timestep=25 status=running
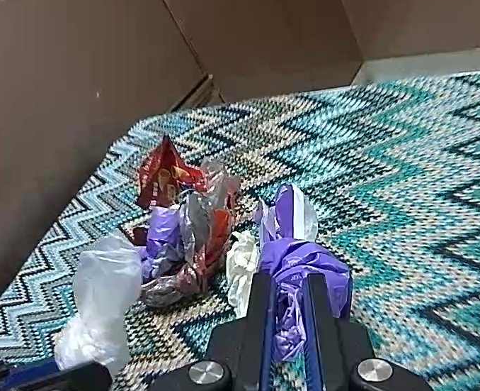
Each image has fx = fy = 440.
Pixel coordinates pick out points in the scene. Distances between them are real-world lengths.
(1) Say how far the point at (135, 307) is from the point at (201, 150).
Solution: The distance is about 188 mm.
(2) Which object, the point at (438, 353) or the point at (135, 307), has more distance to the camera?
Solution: The point at (135, 307) sits farther back.
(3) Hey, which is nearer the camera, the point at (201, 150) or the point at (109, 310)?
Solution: The closer one is the point at (109, 310).
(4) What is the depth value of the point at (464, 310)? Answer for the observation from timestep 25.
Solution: I'd estimate 199 mm.
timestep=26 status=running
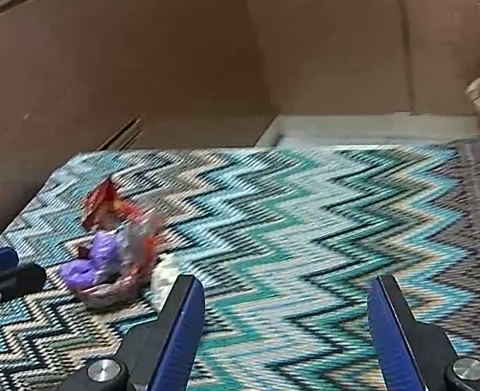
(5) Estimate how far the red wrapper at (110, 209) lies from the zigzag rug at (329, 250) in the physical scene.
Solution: Just about 229 mm.
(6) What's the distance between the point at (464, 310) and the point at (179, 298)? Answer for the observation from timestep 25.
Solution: Close to 187 mm.
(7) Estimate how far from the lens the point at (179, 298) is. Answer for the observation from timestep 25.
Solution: It's roughly 299 mm from the lens.
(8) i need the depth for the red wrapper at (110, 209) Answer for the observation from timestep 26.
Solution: I'd say 447 mm.
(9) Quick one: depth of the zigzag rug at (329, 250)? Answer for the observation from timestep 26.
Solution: Roughly 374 mm from the viewpoint.
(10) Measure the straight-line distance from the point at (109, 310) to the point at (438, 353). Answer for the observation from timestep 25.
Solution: The distance is about 165 mm.
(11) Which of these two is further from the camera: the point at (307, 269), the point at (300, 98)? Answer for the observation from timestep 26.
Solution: I'd go with the point at (300, 98).
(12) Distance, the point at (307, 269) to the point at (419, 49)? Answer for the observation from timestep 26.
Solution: About 973 mm.
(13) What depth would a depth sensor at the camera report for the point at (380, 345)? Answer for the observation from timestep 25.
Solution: About 211 mm.
